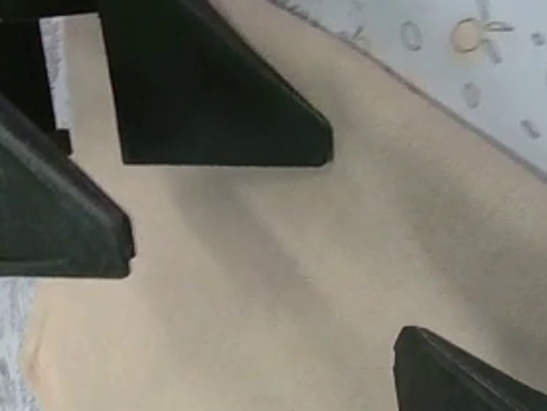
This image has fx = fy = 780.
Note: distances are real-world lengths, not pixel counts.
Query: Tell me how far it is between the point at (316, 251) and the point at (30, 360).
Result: 9.3 inches.
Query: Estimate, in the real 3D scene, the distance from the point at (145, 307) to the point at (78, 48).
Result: 5.1 inches.
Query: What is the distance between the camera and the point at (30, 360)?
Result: 16.1 inches.
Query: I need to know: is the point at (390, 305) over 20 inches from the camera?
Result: No.
